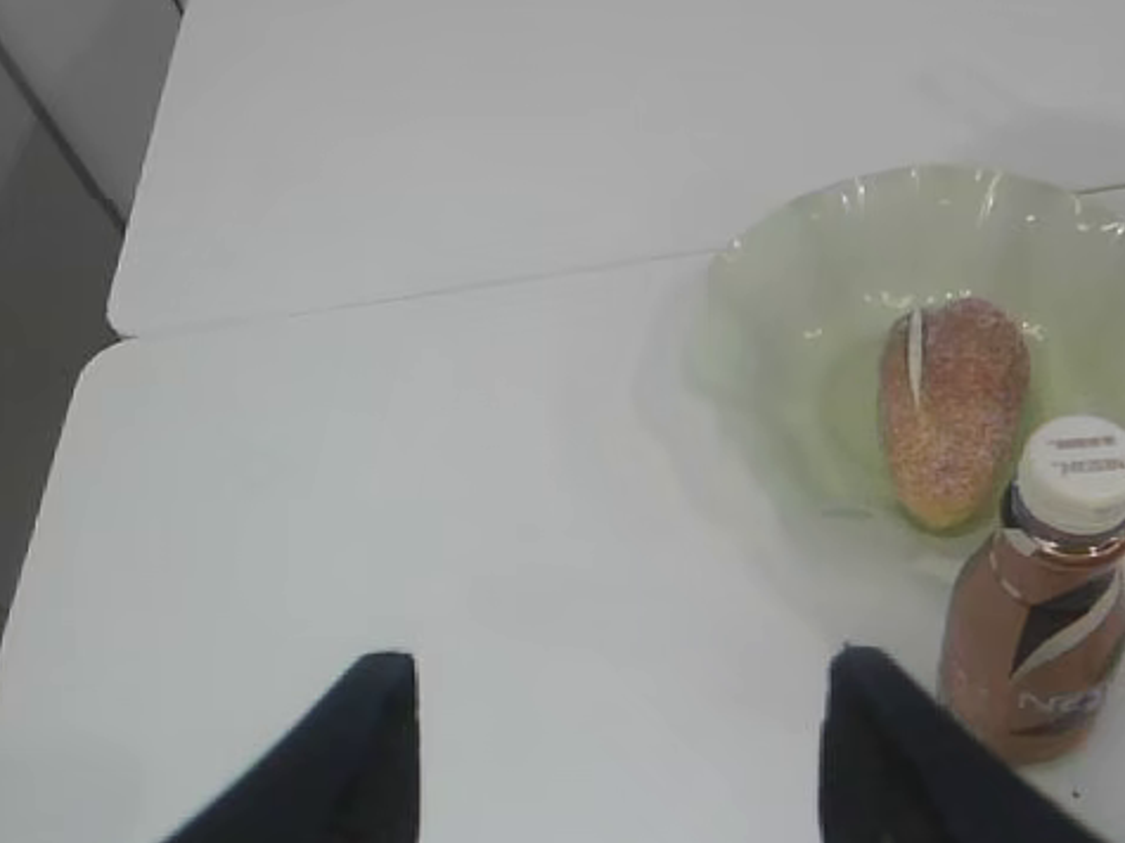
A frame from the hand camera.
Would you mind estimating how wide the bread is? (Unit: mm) 56 millimetres
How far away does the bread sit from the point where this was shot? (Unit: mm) 475 millimetres
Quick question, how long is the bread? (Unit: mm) 103 millimetres
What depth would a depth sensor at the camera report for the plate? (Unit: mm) 567 millimetres
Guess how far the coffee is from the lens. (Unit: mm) 355 millimetres
